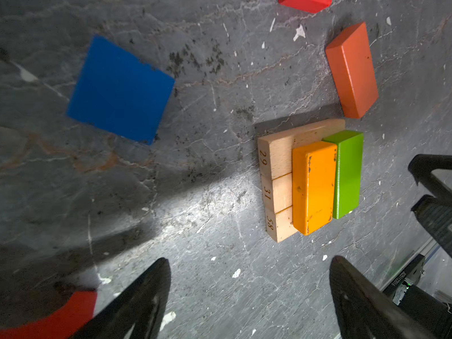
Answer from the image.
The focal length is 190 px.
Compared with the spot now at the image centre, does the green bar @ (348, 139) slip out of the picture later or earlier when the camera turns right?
later
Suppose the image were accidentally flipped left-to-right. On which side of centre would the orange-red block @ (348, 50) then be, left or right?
left
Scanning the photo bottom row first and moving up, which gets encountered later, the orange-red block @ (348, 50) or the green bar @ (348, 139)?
the orange-red block
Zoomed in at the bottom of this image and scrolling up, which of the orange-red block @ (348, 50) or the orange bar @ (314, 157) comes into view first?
the orange bar
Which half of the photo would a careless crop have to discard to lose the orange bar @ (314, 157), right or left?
right
